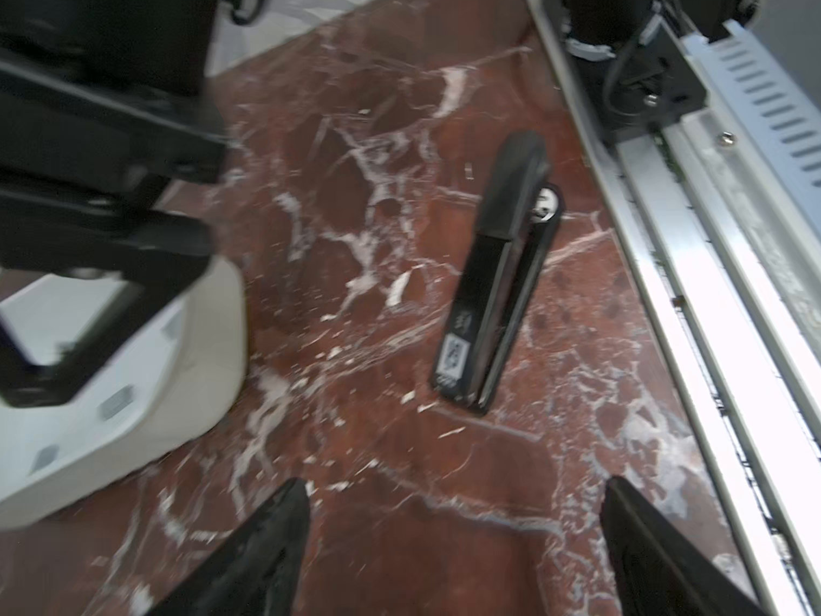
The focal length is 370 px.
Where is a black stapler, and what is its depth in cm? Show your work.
Location: (521, 203)
Edges: (452, 400), (544, 144)
Span in the image = sqrt((544 - 452)^2 + (400 - 144)^2) = 272 px
True span: about 13.9 cm
Distance = focal length * true span / span in the image = 370 * 13.9 / 272 = 18.9 cm
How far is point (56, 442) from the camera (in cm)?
30.2
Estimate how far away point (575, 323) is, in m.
0.217
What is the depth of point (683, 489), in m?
0.170
